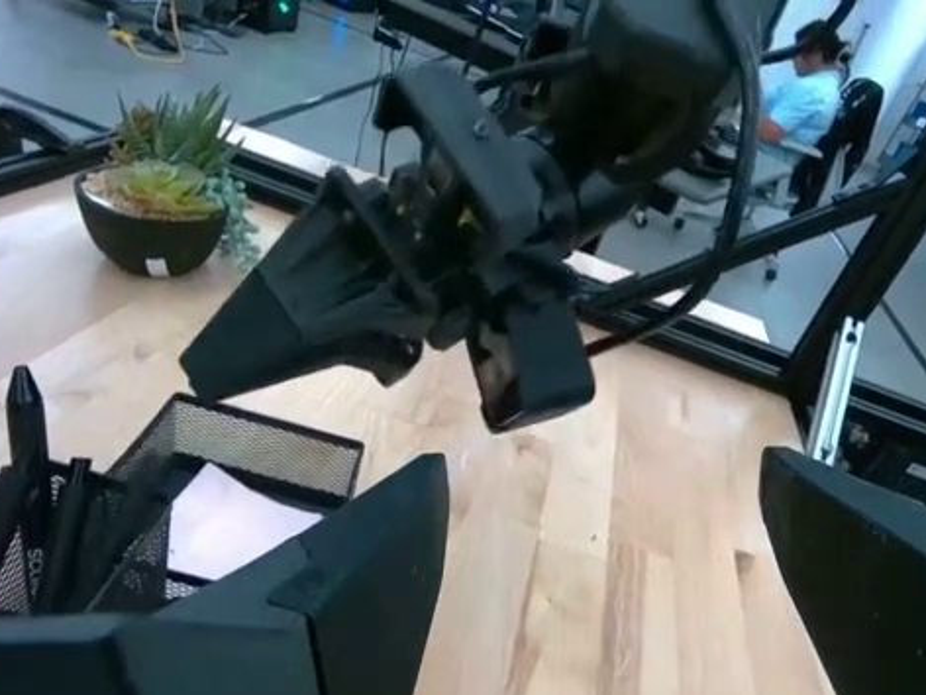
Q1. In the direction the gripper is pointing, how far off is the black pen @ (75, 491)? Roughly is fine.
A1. Approx. 85 millimeters.

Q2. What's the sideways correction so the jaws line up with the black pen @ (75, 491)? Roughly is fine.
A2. Left: 166 millimeters.

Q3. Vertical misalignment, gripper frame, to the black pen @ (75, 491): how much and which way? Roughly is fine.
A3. Down: 58 millimeters.

